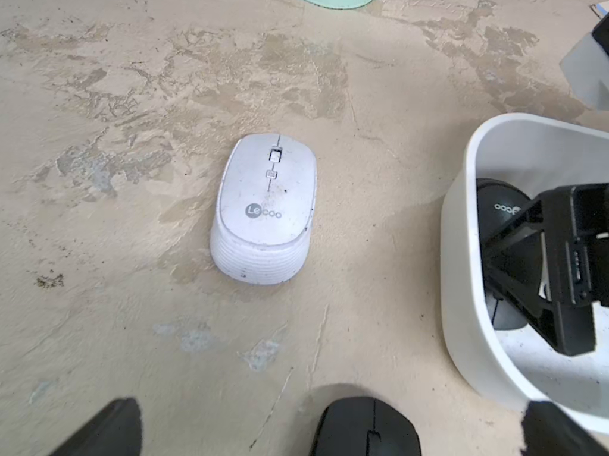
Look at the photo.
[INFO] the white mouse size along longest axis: 9 centimeters
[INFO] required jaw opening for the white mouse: 5 centimeters
